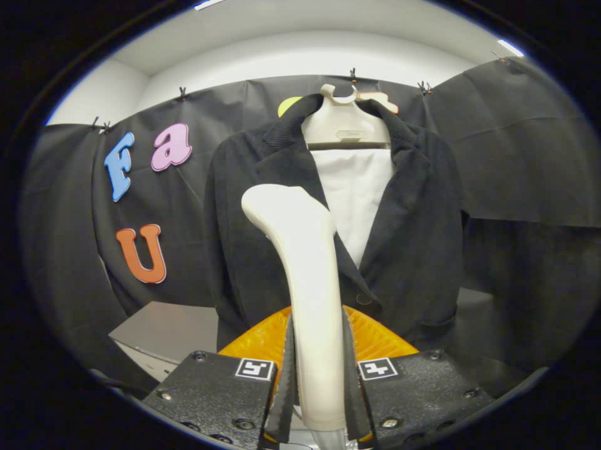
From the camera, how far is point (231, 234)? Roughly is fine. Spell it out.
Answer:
Twenty-three centimetres
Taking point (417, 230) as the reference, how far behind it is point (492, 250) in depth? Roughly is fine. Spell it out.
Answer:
Thirty centimetres
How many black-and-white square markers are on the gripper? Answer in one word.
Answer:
Two
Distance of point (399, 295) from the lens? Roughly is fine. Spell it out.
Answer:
Twenty-three centimetres
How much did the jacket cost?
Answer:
I can't tell from the photo what the jacket cost, as no price is visible.
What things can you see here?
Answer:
I can see a dark jacket on a white hanger, colourful letters on a black curtain, a grey box-like object, and a smooth white object held in a gripper.
